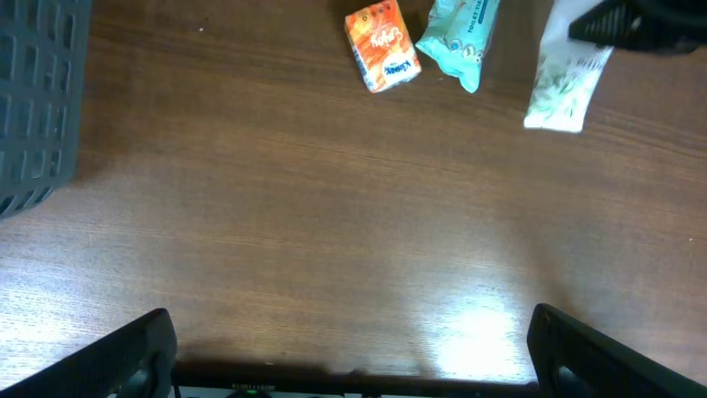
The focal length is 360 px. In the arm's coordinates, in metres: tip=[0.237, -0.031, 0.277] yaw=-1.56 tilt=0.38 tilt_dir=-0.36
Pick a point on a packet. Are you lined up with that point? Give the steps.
Packet: at (377, 31)
Where the gripper would land: (313, 203)
Offset right in the image ≈ 0.058 m
Offset up in the image ≈ 0.168 m
Image right, in the arm's axes = (cos(yaw), sin(yaw)) = (cos(-1.56), sin(-1.56)) = (0.011, -1.000)
Image up, in the arm's axes = (-sin(yaw), cos(yaw)) = (1.000, 0.011)
Move = offset right × image right + offset up × image up = 0.058 × (0.011, -1.000) + 0.168 × (1.000, 0.011) = (0.169, -0.056) m
Target = tip + move = (0.237, -0.031) + (0.169, -0.056) = (0.406, -0.087) m
Length of the move = √(0.169² + (-0.056)²) = 0.178 m
Lined up (within 0.02 m)? 0.178 ≥ 0.02, so no
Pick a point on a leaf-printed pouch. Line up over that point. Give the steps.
Leaf-printed pouch: at (572, 60)
Where the gripper would land: (313, 203)
Offset right in the image ≈ 0.243 m
Offset up in the image ≈ 0.143 m
Image right, in the arm's axes = (cos(yaw), sin(yaw)) = (cos(-1.56), sin(-1.56)) = (0.011, -1.000)
Image up, in the arm's axes = (-sin(yaw), cos(yaw)) = (1.000, 0.011)
Move = offset right × image right + offset up × image up = 0.243 × (0.011, -1.000) + 0.143 × (1.000, 0.011) = (0.146, -0.241) m
Target = tip + move = (0.237, -0.031) + (0.146, -0.241) = (0.383, -0.272) m
Length of the move = √(0.146² + (-0.241)²) = 0.282 m
Lined up already (within 0.02 m)? 0.282 ≥ 0.02, so no
